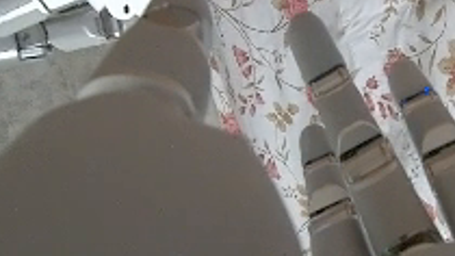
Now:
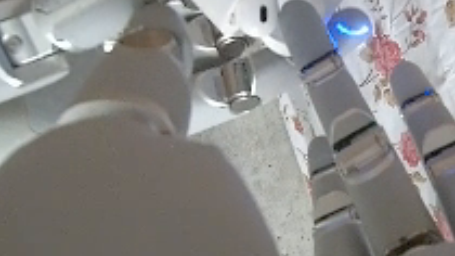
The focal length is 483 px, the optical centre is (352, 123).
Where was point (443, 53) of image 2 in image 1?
[342, 9]
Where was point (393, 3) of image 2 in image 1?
out of view
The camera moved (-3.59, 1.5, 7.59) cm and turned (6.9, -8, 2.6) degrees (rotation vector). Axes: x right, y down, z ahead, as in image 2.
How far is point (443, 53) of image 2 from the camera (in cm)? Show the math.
Same point in image 1: (342, 9)
Lens distortion: small, but non-square pixels can throw off triangulation
Depth ≈ 60.0 cm
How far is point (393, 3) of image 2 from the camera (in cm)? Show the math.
Same point in image 1: out of view, so can't triangulate
Depth ≈ 64.7 cm
